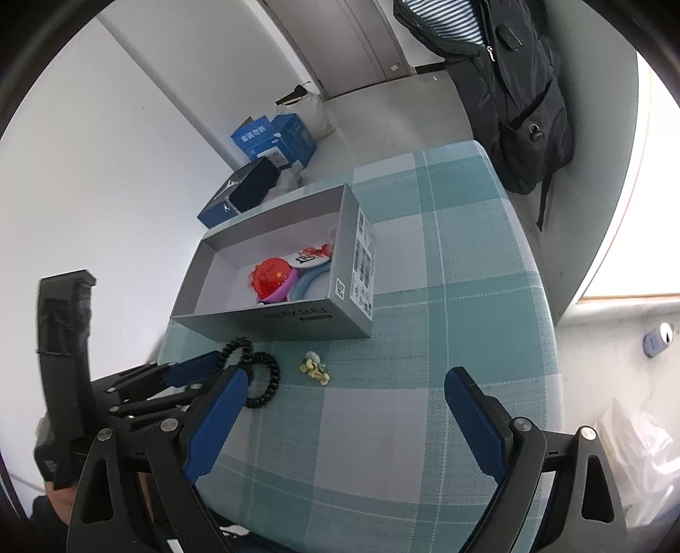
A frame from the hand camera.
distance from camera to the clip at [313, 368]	18 cm
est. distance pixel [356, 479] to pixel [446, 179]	26 cm
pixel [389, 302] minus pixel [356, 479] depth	5 cm
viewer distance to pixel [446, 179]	22 cm
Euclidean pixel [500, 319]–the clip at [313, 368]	13 cm
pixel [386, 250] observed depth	21 cm
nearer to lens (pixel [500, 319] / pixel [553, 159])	pixel [500, 319]
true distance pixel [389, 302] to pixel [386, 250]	5 cm
